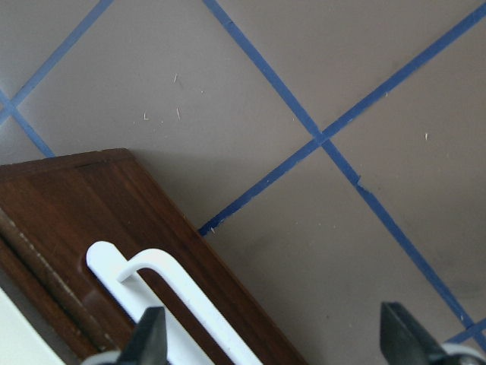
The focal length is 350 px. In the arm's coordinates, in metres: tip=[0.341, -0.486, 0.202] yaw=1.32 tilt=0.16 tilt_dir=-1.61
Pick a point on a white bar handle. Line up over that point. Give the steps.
White bar handle: at (154, 258)
Spot straight below the gripper: (287, 215)
Gap right in the picture ≈ -0.072 m
Gap up in the picture ≈ 0.008 m (measured parallel to the ground, though from here the point appears below the landing spot)
Picture right, in the arm's axes = (cos(yaw), sin(yaw)) = (cos(1.32), sin(1.32)) = (0.248, 0.969)
Picture up, in the arm's axes = (-sin(yaw), cos(yaw)) = (-0.969, 0.248)
Move = gap right * picture right + gap up * picture up = -0.072 * (0.248, 0.969) + 0.008 * (-0.969, 0.248) = (-0.026, -0.068) m
Goal = tip + move = (0.341, -0.486) + (-0.026, -0.068) = (0.315, -0.554) m
Distance to move = sqrt((-0.026)^2 + (-0.068)^2) = 0.073 m
Lined up before moving (within 0.02 m)? 0.073 >= 0.02, so no
